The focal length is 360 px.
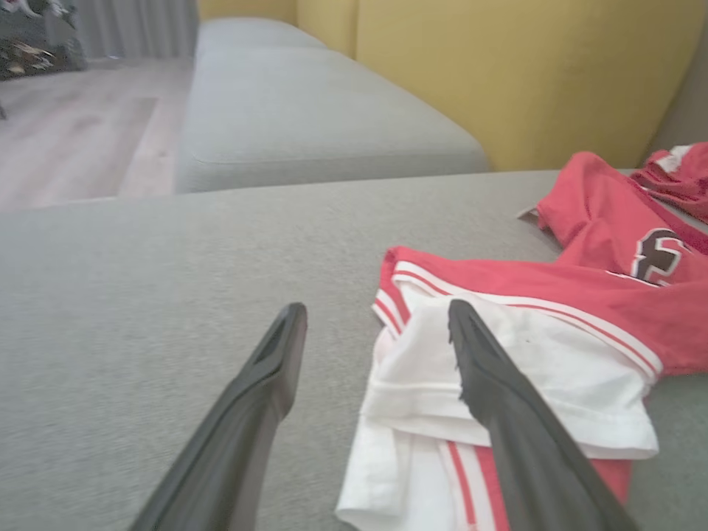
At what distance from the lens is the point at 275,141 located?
58.8cm

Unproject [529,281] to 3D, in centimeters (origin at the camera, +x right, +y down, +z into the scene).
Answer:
(10.9, 1.0, 21.8)

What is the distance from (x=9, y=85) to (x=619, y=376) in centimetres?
317.1

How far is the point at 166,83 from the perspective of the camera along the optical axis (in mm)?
2327

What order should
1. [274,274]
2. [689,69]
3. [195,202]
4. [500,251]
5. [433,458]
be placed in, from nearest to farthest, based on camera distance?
[433,458] → [274,274] → [500,251] → [195,202] → [689,69]

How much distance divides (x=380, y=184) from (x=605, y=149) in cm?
52.9

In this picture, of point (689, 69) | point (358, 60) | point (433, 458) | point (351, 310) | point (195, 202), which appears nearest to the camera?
point (433, 458)

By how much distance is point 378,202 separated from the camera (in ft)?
1.22

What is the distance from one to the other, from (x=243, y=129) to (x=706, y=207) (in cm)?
63.7

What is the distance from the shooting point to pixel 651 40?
1.812 feet

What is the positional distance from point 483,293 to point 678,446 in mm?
134

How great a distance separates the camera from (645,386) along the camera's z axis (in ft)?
0.55

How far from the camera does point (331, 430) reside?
0.577 feet

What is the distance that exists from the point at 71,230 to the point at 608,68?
0.76 metres

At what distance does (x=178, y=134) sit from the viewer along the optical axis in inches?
62.97

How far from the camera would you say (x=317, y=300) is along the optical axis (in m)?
0.24

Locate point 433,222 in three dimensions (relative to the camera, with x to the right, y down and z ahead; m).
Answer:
(0.074, -0.040, 0.335)

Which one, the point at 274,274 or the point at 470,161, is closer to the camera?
the point at 274,274

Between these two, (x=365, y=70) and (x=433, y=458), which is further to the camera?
(x=365, y=70)

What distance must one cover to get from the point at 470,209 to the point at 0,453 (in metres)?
0.38

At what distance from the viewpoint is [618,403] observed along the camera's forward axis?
0.16 metres

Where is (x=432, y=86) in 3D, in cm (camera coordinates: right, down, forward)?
(20.3, -46.2, 93.2)
